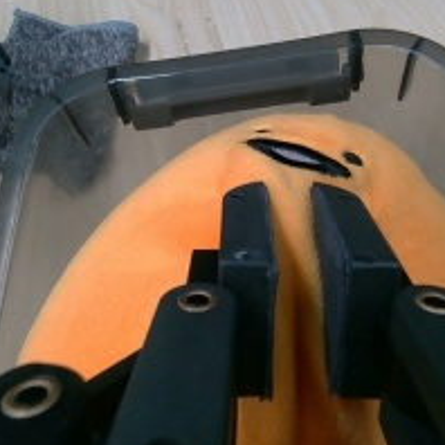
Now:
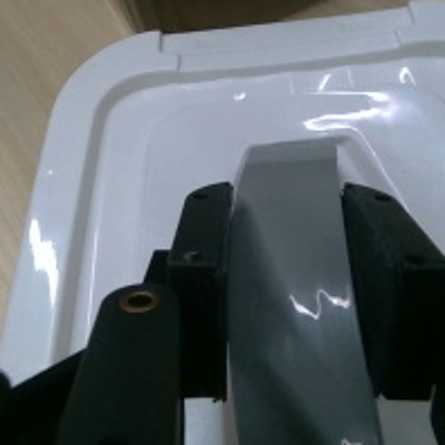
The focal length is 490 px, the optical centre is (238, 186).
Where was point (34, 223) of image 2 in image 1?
out of view
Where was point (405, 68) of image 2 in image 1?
out of view
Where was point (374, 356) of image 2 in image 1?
on the gripper
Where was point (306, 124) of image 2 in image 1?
out of view
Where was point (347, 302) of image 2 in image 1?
moved
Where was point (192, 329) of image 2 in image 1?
on the gripper
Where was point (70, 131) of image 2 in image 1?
out of view
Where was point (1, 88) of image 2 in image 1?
out of view
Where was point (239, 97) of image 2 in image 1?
out of view
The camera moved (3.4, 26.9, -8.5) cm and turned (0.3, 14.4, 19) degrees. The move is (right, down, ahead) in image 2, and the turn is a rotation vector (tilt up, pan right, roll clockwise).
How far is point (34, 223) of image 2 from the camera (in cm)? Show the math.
In image 1: out of view, so can't triangulate
Depth ≈ 14.5 cm
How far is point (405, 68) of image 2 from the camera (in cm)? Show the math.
In image 1: out of view, so can't triangulate
Depth ≈ 17.8 cm
